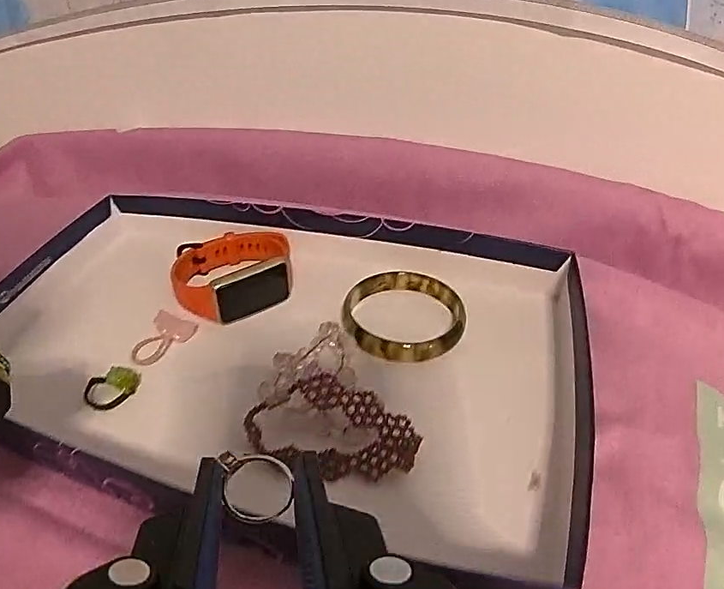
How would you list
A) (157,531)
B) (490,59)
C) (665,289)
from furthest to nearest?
1. (490,59)
2. (665,289)
3. (157,531)

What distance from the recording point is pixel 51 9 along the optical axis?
0.364 meters

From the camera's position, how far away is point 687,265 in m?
0.311

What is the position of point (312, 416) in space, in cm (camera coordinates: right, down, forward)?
(-1.9, 4.8, 20.1)

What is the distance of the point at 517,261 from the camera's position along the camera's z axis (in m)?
0.281

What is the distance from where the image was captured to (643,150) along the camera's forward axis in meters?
0.312

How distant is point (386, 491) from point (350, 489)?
14mm

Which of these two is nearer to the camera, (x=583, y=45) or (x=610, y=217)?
(x=583, y=45)

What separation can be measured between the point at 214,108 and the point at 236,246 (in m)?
0.155

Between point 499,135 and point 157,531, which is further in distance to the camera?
point 499,135

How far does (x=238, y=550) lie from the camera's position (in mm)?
165

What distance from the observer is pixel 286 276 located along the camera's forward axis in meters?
0.271

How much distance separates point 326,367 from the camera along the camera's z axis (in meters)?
0.219

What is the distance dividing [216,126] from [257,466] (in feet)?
1.083

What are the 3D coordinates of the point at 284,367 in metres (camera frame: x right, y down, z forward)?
(-0.034, 0.032, 0.228)

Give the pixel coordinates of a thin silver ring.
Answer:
(258,489)

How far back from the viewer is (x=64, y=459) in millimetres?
169

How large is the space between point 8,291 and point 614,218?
37.8 centimetres
